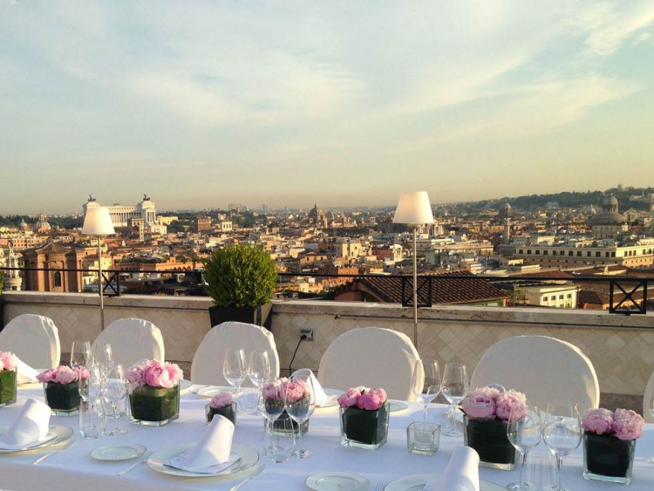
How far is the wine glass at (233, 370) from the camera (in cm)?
191.4
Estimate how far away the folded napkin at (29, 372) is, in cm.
253.9
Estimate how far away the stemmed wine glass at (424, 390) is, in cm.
184.9
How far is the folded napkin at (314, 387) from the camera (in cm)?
212.1
